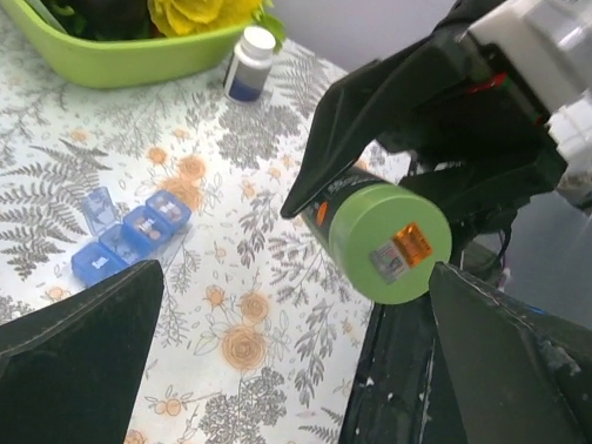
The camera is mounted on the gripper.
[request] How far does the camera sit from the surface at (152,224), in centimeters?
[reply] 42.3 centimeters
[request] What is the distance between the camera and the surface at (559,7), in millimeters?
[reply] 165 millimeters
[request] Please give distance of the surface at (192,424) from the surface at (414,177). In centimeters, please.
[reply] 25.4 centimeters
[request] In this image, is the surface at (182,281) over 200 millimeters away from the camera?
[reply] yes
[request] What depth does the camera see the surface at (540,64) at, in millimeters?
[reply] 194 millimeters
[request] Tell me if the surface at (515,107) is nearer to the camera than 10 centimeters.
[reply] no
